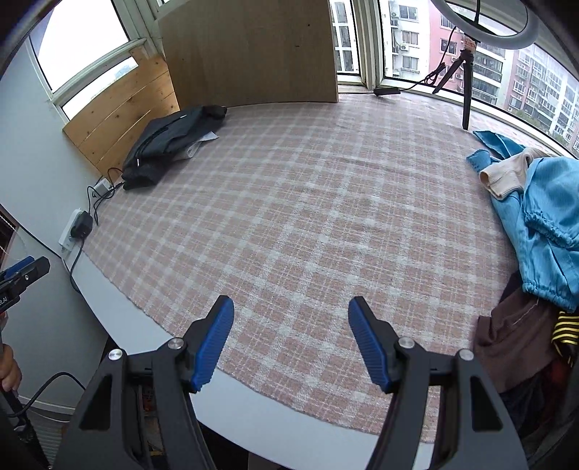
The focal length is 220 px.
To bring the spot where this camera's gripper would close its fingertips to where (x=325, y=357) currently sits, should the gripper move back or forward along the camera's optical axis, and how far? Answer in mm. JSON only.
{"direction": "forward", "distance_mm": 67}

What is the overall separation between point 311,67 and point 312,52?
4.2 centimetres

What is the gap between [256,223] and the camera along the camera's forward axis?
0.303 metres

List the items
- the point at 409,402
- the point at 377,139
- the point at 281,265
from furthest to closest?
the point at 377,139, the point at 281,265, the point at 409,402

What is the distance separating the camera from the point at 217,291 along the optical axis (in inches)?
10.15

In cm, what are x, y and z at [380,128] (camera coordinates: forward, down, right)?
(37.9, -22.2, 18.4)

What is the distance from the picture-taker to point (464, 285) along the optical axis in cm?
20.1

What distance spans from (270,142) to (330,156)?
5.17 inches

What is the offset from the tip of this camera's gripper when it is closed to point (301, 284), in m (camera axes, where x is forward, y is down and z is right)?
(0.115, 0.016, 0.013)

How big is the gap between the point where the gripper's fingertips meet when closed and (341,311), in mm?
115

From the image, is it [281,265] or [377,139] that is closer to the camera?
[281,265]

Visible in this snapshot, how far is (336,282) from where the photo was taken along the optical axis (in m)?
0.242

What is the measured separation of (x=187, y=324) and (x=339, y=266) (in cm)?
20.1

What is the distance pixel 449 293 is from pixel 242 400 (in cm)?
25.9

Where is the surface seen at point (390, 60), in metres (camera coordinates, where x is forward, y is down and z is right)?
(0.398, -0.474, 0.269)

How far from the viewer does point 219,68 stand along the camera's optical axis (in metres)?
0.476

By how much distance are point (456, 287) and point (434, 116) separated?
0.413m

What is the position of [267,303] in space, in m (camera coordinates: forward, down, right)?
(0.238, 0.072, -0.024)

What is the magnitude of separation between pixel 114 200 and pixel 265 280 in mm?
522

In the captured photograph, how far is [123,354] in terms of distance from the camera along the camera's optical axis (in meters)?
0.060

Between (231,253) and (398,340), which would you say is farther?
(231,253)

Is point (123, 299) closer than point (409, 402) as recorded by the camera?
No

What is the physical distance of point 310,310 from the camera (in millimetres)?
226

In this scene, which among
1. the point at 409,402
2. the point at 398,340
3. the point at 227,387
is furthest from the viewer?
the point at 227,387

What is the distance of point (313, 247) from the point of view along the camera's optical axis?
272mm

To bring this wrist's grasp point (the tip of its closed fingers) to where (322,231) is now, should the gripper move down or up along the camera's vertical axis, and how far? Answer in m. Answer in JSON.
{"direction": "up", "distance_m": 0.045}

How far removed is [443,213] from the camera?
10.09 inches
